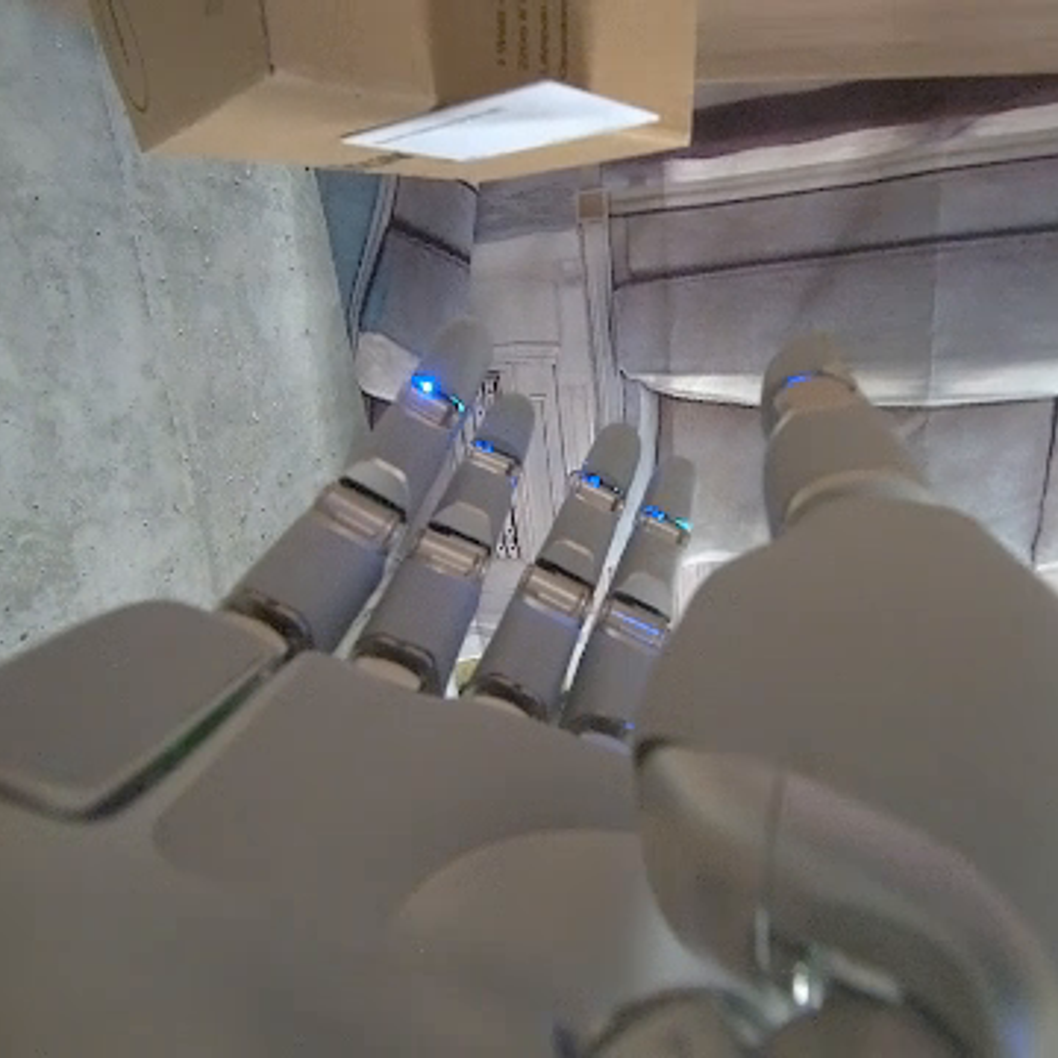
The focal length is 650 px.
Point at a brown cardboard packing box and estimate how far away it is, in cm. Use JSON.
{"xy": [398, 74], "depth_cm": 16.7}
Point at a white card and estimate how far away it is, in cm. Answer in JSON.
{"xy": [498, 121], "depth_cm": 18.8}
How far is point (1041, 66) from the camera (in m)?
0.465
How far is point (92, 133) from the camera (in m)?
0.415
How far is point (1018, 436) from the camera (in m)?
0.554
